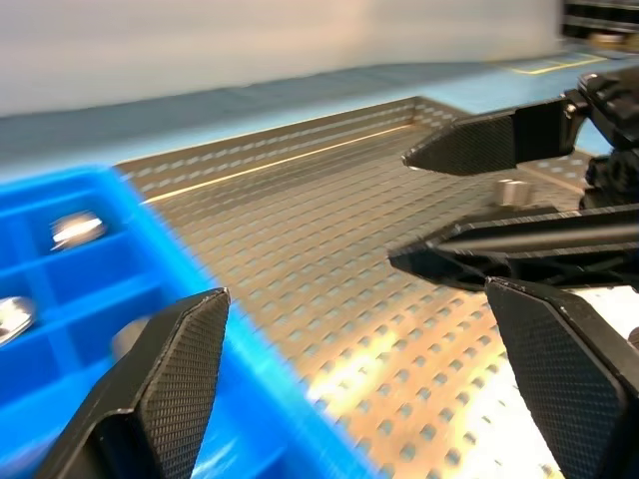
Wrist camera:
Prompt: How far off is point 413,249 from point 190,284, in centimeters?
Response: My estimate is 10.3 cm.

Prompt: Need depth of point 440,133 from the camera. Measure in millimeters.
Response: It's about 190 mm away.

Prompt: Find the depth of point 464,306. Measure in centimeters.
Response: 26.8 cm.

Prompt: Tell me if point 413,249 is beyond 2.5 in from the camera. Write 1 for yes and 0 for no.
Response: 1

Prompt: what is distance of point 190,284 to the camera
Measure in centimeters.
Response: Depth: 18.1 cm.

